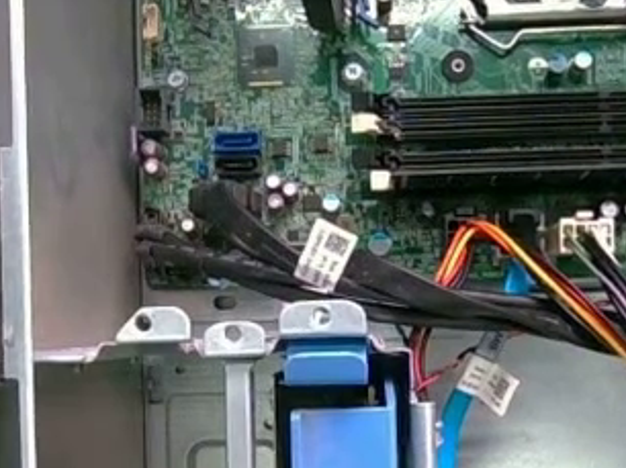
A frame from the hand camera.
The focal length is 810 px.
Question: What's the z-distance of the spot at pixel 307,424 from the camera? In m, please. Roughly is fine.
Answer: 0.16 m

Question: how far away is the spot at pixel 449,21 from the spot at pixel 307,424
In m, please. Roughly is fine.
Answer: 0.20 m

Question: What distance is the spot at pixel 575,11 from the camera at? In m, please. Roughly is fine.
Answer: 0.30 m

Question: What depth would a depth sensor at the camera report for the spot at pixel 244,399? In m, please. Roughly is fine.
Answer: 0.16 m

Question: What is the Euclidean distance between the spot at pixel 238,70 and the spot at pixel 133,391? In m, please. Roughly is fine.
Answer: 0.13 m

